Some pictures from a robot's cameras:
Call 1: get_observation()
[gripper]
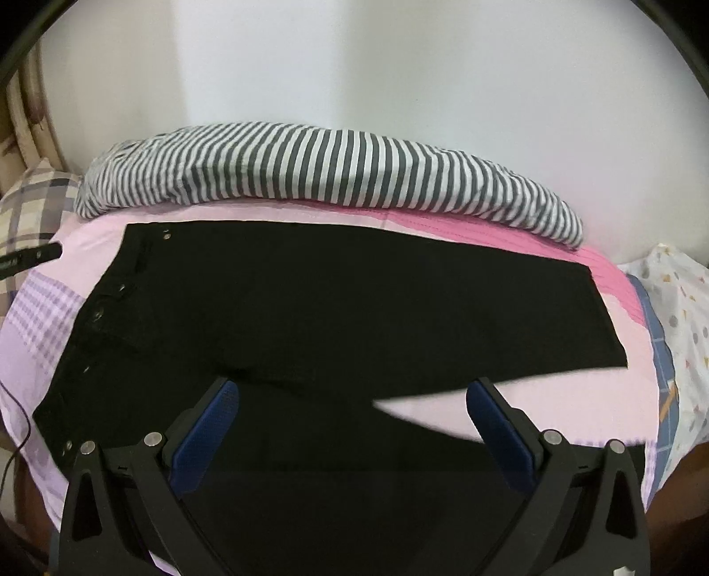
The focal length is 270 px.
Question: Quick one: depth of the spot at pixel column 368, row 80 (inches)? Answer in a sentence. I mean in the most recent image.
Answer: The depth of the spot at pixel column 368, row 80 is 13.0in.

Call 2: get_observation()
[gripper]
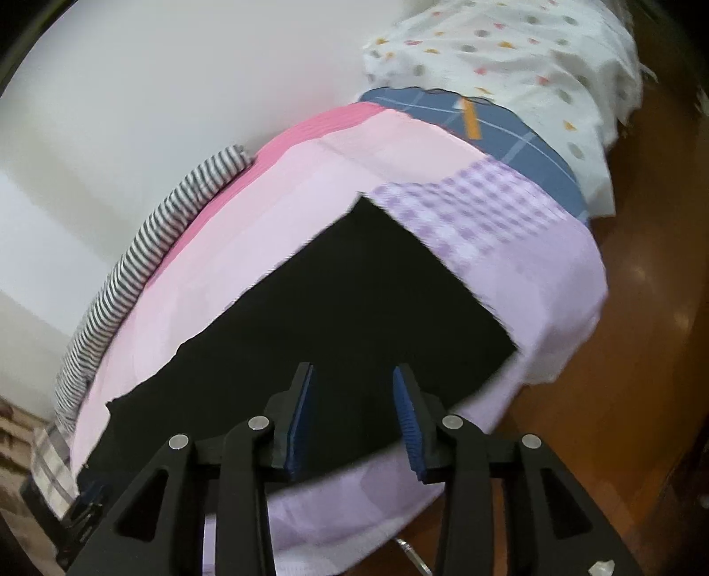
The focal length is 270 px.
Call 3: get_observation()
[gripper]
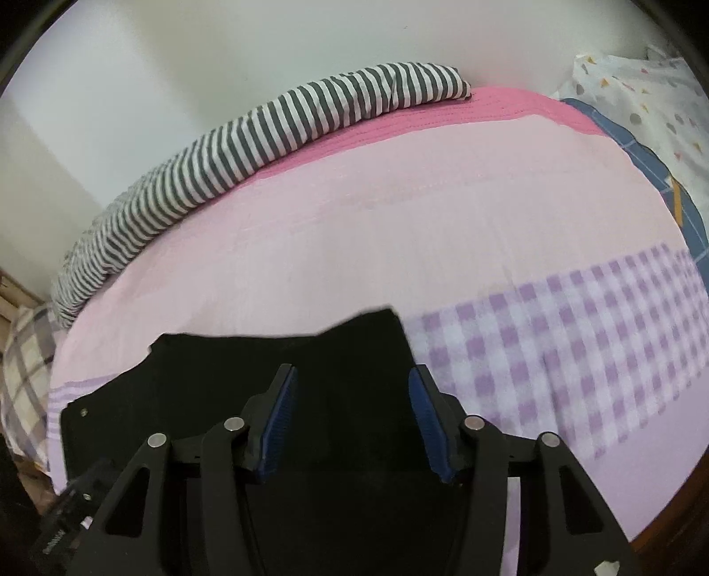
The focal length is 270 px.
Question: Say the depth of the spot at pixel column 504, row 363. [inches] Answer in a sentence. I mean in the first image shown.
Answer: The camera sees the spot at pixel column 504, row 363 at a depth of 9.3in.

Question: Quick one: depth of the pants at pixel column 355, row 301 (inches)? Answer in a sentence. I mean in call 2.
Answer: The camera's distance to the pants at pixel column 355, row 301 comes out to 7.8in.

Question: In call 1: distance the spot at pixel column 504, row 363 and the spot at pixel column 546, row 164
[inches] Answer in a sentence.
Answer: The spot at pixel column 546, row 164 lies at a distance from the spot at pixel column 504, row 363 of about 15.8in.

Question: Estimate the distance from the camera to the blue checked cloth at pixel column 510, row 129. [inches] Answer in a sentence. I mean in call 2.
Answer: The camera sees the blue checked cloth at pixel column 510, row 129 at a depth of 11.1in.

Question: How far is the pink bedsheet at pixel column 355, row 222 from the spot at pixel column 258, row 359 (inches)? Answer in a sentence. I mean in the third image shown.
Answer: The real-world distance between the pink bedsheet at pixel column 355, row 222 and the spot at pixel column 258, row 359 is approximately 5.8in.

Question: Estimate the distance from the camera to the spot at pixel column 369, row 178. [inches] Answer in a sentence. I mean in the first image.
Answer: The image puts the spot at pixel column 369, row 178 at a depth of 12.7in.

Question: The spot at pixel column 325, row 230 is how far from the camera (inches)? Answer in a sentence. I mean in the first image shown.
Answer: From the lens, the spot at pixel column 325, row 230 is about 12.6in away.

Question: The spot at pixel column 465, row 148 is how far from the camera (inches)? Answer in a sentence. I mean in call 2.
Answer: The range from the camera to the spot at pixel column 465, row 148 is 12.1in.

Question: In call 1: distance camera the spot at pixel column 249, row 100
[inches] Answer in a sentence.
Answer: In camera coordinates, the spot at pixel column 249, row 100 has a depth of 14.5in.

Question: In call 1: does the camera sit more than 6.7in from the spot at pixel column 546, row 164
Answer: yes

